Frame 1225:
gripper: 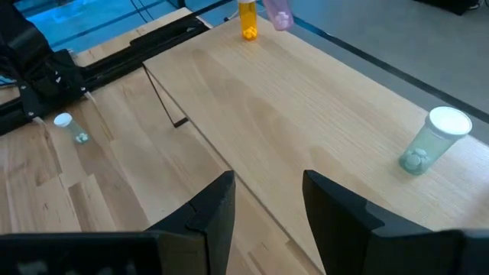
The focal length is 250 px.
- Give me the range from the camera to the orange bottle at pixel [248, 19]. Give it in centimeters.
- Maybe 34.2 cm.
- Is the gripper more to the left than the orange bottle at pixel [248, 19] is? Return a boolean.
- false
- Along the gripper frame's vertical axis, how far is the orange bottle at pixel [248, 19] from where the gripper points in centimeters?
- Just 9.1 cm up.
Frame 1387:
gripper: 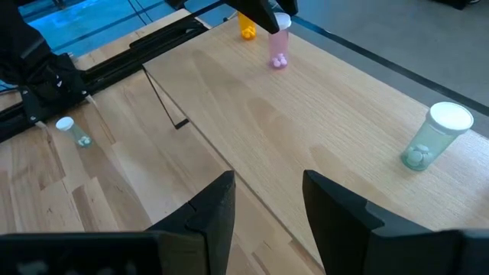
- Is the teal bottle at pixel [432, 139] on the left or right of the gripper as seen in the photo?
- Looks like right.
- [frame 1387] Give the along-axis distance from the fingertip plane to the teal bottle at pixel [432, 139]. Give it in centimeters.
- Something like 7.9 cm.
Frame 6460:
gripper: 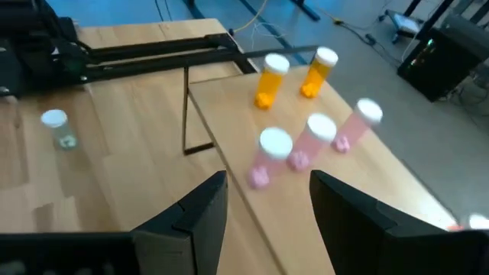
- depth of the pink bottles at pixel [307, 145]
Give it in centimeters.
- It's roughly 22.8 cm from the lens.
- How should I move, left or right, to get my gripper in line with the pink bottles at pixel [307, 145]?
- Pretty sure it's right.
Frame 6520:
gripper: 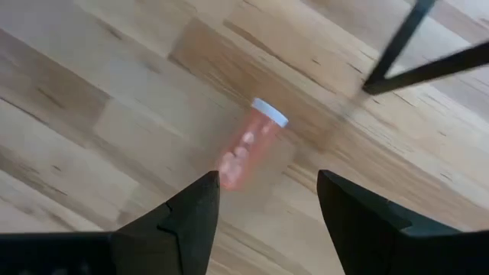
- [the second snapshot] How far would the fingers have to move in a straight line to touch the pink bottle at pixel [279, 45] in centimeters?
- Approximately 23.6 cm.
